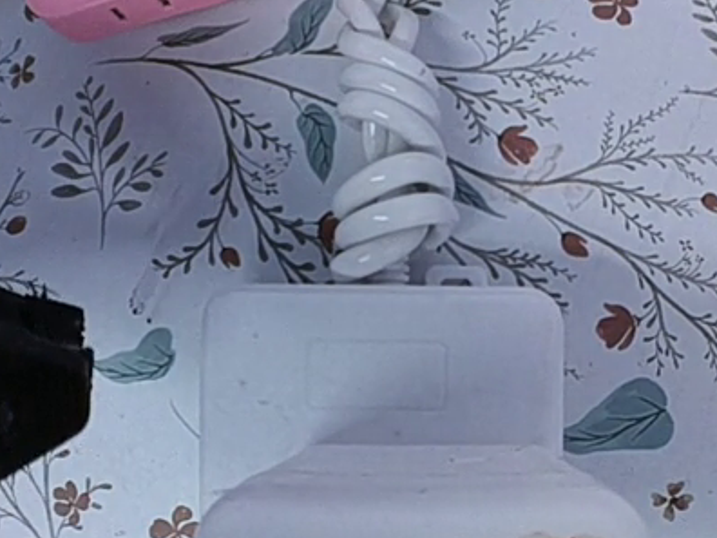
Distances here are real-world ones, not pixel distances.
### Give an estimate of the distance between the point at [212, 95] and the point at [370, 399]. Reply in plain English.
About 10.4 cm, straight-line.

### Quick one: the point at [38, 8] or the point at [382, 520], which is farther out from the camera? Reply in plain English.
That's the point at [38, 8].

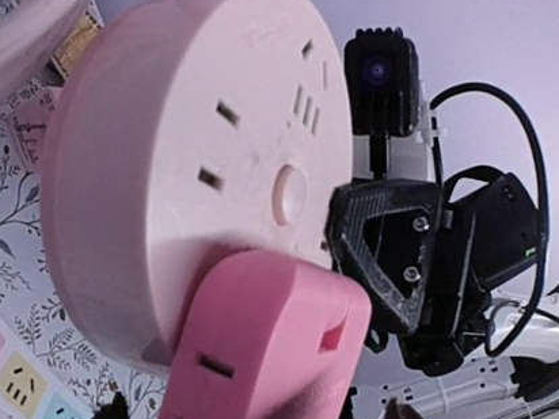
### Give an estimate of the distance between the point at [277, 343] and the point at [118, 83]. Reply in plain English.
About 5.3 cm, straight-line.

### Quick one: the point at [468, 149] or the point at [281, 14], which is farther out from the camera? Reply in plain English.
That's the point at [468, 149].

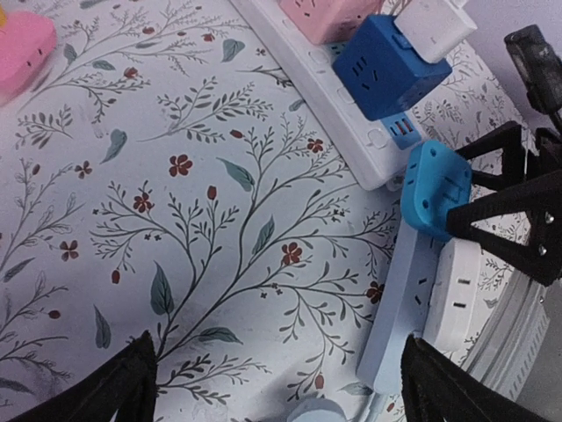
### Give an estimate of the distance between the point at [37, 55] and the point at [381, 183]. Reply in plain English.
About 27.0 cm, straight-line.

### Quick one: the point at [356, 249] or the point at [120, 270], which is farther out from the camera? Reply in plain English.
That's the point at [356, 249].

